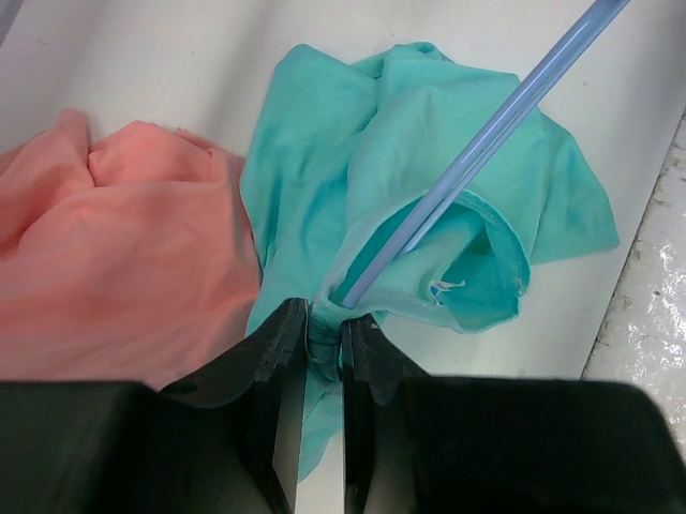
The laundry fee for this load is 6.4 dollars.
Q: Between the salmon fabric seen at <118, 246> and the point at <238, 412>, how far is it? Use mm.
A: 391 mm.
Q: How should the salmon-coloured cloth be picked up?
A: Pinch a raised fold and lift gently.
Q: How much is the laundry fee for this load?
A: The laundry fee is 6.4 dollars.
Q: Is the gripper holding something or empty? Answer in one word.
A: Holding
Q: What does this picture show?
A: A dark two-fingered gripper pinches teal fabric around a light-blue rod, with a salmon-coloured cloth lying nearby on a pale surface.
